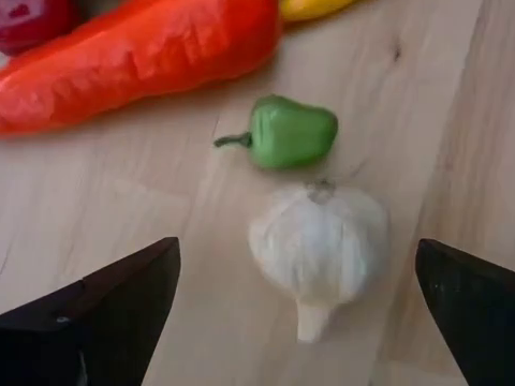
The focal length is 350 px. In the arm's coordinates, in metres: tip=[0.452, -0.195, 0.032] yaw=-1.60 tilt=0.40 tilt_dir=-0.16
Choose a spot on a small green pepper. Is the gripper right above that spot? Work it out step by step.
Small green pepper: pixel (290, 131)
Where the gripper would land: (299, 257)
Error right in the image ≈ -0.001 m
Error up in the image ≈ 0.042 m
Image right, in the arm's axes = (cos(yaw), sin(yaw)) = (cos(-1.60), sin(-1.60)) = (-0.029, -1.000)
Image up, in the arm's axes = (-sin(yaw), cos(yaw)) = (1.000, -0.029)
Move = error right * image right + error up * image up = -0.001 * (-0.029, -1.000) + 0.042 * (1.000, -0.029) = (0.042, 0.000) m
Goal = tip + move = (0.452, -0.195) + (0.042, 0.000) = (0.494, -0.195) m
Length of the move = sqrt(0.042^2 + 0.000^2) = 0.042 m
Lined up (within 0.02 m)? 0.042 >= 0.02, so no
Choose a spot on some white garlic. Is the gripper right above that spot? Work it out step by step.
White garlic: pixel (318, 241)
Where the gripper would land: (299, 257)
Error right in the image ≈ 0.006 m
Error up in the image ≈ 0.004 m
Image right, in the arm's axes = (cos(yaw), sin(yaw)) = (cos(-1.60), sin(-1.60)) = (-0.029, -1.000)
Image up, in the arm's axes = (-sin(yaw), cos(yaw)) = (1.000, -0.029)
Move = error right * image right + error up * image up = 0.006 * (-0.029, -1.000) + 0.004 * (1.000, -0.029) = (0.004, -0.006) m
Goal = tip + move = (0.452, -0.195) + (0.004, -0.006) = (0.456, -0.201) m
Length of the move = sqrt(0.004^2 + (-0.006)^2) = 0.007 m
Lined up (within 0.02 m)? 0.007 < 0.02, so yes
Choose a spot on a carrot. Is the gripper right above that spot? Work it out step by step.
Carrot: pixel (124, 59)
Where the gripper would land: (299, 257)
Error right in the image ≈ -0.056 m
Error up in the image ≈ 0.064 m
Image right, in the arm's axes = (cos(yaw), sin(yaw)) = (cos(-1.60), sin(-1.60)) = (-0.029, -1.000)
Image up, in the arm's axes = (-sin(yaw), cos(yaw)) = (1.000, -0.029)
Move = error right * image right + error up * image up = -0.056 * (-0.029, -1.000) + 0.064 * (1.000, -0.029) = (0.066, 0.054) m
Goal = tip + move = (0.452, -0.195) + (0.066, 0.054) = (0.518, -0.141) m
Length of the move = sqrt(0.066^2 + 0.054^2) = 0.085 m
Lined up (within 0.02 m)? 0.085 >= 0.02, so no
